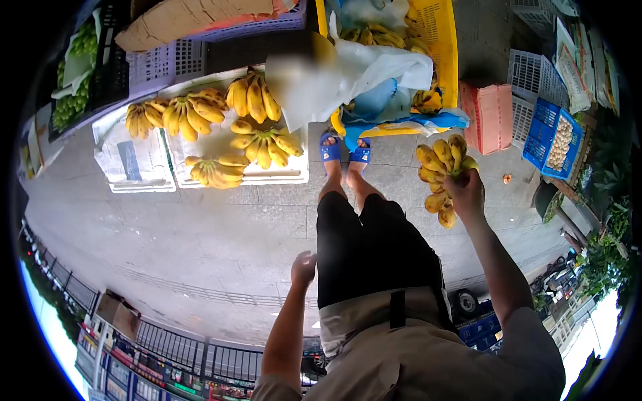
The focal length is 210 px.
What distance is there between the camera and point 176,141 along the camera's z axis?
0.626m

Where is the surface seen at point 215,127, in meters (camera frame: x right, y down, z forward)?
(-0.421, -0.272, 0.642)

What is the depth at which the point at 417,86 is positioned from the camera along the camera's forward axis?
22.25 inches

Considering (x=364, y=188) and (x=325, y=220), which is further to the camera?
(x=364, y=188)

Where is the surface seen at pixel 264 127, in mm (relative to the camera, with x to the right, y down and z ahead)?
(-213, -238, 614)

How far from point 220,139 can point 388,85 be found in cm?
63.3

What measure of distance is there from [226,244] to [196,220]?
0.293 m

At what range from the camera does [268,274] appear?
5.259ft

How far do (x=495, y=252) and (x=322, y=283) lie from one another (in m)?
0.429

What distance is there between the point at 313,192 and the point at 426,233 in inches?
36.58

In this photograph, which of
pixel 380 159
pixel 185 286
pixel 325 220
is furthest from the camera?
pixel 185 286

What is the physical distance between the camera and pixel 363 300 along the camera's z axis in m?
0.446

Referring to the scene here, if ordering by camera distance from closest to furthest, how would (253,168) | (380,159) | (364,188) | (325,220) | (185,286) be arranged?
(325,220) → (253,168) → (364,188) → (380,159) → (185,286)

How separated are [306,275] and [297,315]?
0.135 m

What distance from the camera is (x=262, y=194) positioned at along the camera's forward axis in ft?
3.833

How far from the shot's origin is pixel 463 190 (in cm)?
36.7

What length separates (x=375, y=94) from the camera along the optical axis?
0.635 metres

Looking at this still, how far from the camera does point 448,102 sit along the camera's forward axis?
23.84 inches

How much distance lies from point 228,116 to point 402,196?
1049 millimetres

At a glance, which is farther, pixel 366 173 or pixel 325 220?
pixel 366 173

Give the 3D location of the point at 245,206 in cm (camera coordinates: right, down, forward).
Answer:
(-52.5, 2.9, 120.1)

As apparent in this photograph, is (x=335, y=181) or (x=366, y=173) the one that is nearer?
(x=335, y=181)

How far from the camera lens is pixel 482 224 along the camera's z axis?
0.338 m
